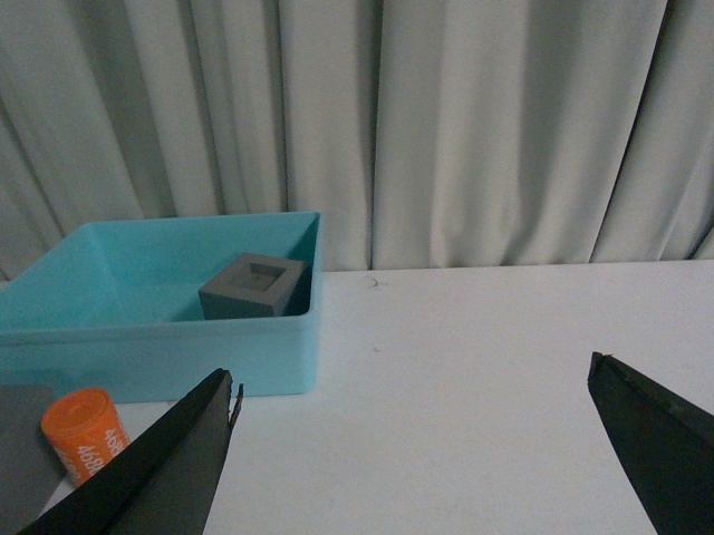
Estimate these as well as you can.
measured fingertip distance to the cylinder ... 309 mm
